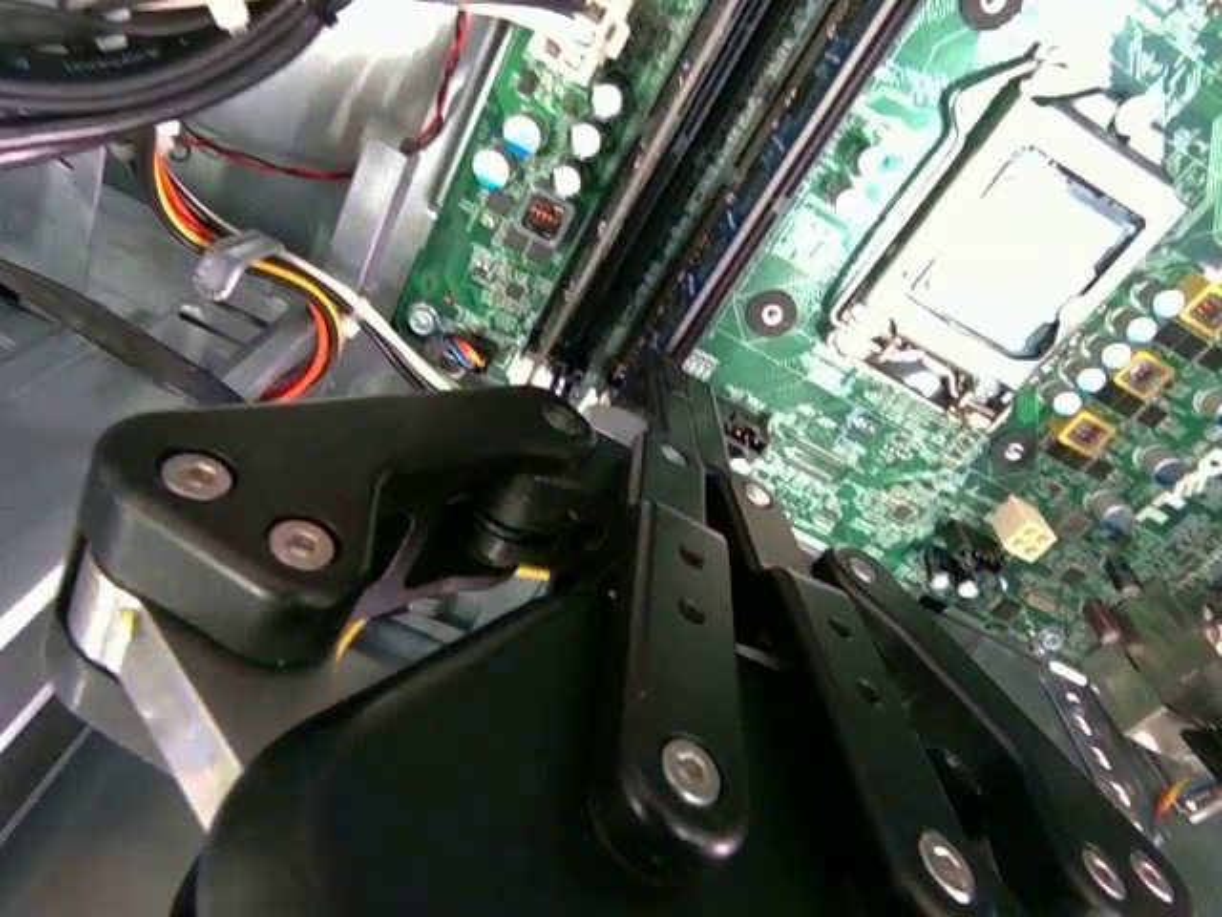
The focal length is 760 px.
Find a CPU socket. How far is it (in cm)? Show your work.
Pixel: (1033, 209)
Endpoints: (909, 182), (1100, 303)
Span in the image = sqrt((1100 - 909)^2 + (303 - 182)^2) = 226 px
Actual span ≈ 5.2 cm
Distance = focal length * actual span / span in the image = 760 * 5.2 / 226 = 17.5 cm
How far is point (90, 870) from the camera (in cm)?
16.0
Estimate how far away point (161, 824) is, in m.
0.17
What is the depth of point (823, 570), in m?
0.12
